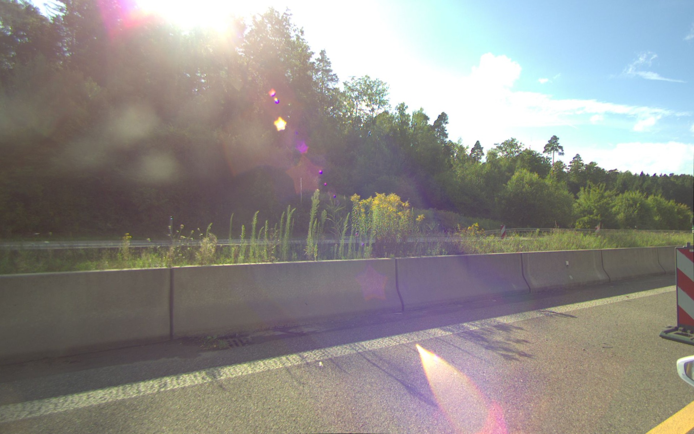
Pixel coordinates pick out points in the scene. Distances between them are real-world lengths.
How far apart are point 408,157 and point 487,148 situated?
25259 mm

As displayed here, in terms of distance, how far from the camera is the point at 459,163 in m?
63.9

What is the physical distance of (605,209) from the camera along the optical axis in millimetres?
53285

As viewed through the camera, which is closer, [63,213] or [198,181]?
[63,213]

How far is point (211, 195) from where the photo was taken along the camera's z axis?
2627 cm

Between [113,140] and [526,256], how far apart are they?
2428 cm

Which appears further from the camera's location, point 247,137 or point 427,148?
point 427,148

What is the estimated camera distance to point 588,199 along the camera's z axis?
55.7 m

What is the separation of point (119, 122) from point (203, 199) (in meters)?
6.76

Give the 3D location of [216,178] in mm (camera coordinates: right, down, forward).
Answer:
(-9688, -2848, 25866)

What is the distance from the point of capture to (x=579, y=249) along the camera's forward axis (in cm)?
926

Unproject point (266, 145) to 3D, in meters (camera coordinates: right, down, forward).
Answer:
(-6.91, -5.85, 29.42)

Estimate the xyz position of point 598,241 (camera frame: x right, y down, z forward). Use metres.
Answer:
(7.34, 0.61, 10.48)

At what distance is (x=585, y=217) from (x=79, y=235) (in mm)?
59712

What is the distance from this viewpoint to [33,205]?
20928 millimetres

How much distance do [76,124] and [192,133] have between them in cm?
747

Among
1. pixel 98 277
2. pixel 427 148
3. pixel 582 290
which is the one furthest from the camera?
pixel 427 148

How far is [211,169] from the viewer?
25.8 meters

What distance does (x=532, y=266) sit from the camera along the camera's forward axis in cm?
821

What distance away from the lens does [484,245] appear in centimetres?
803

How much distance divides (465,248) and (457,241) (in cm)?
100

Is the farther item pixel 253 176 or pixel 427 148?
pixel 427 148

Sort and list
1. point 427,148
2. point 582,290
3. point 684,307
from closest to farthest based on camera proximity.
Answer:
1. point 684,307
2. point 582,290
3. point 427,148
